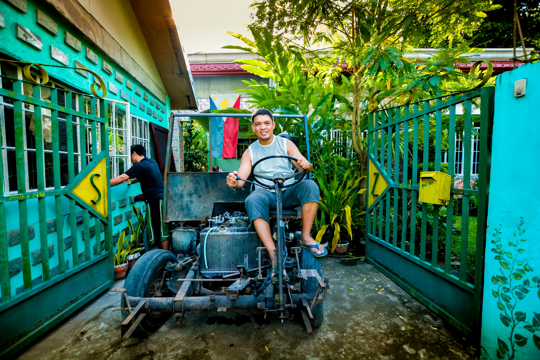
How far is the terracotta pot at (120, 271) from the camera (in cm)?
349.0
